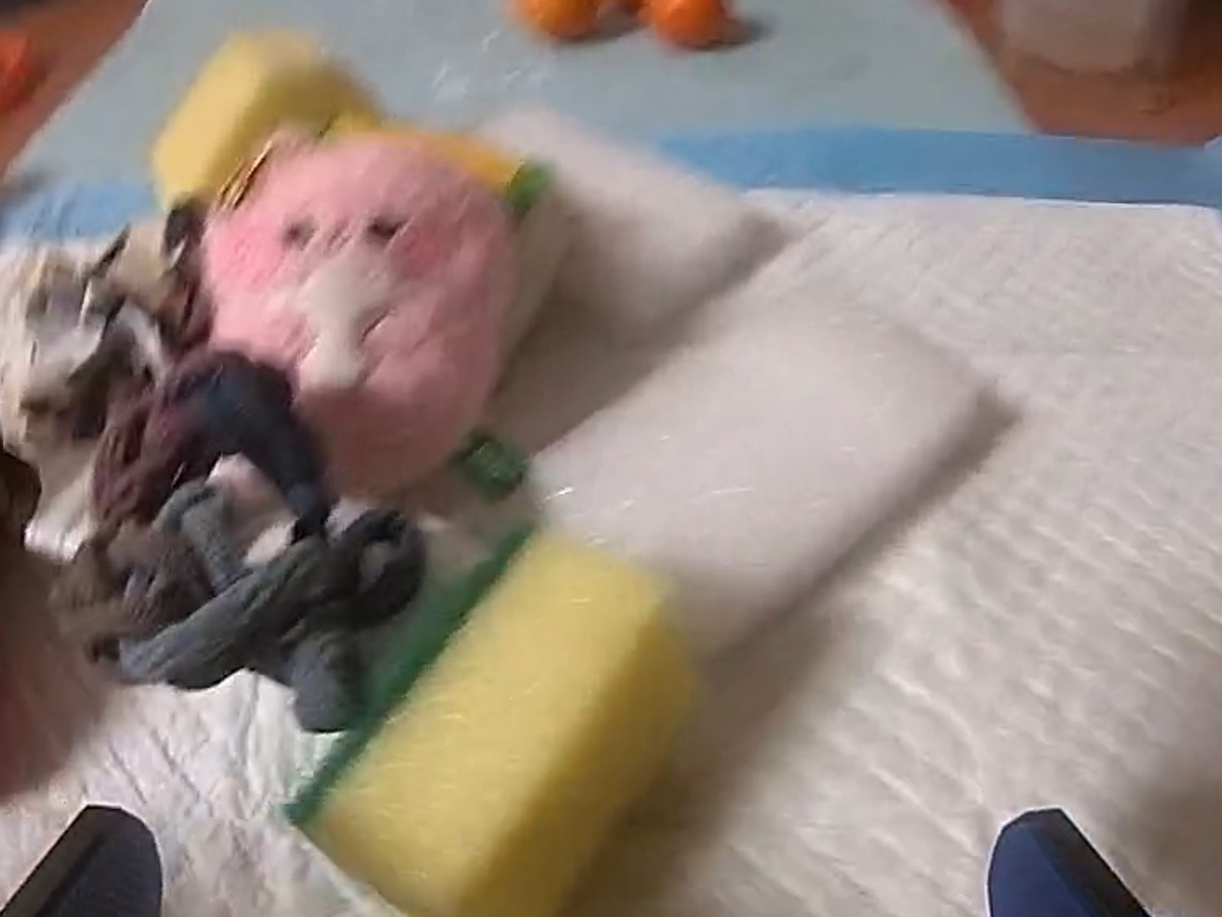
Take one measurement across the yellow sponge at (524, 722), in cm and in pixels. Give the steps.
Physical size: about 5.7 cm
Edges: (396, 907), (633, 568)
Size in the image = sqrt((633 - 396)^2 + (907 - 568)^2) = 414 px
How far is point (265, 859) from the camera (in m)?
0.164
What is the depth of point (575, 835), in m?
0.141
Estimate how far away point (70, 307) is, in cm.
17.6
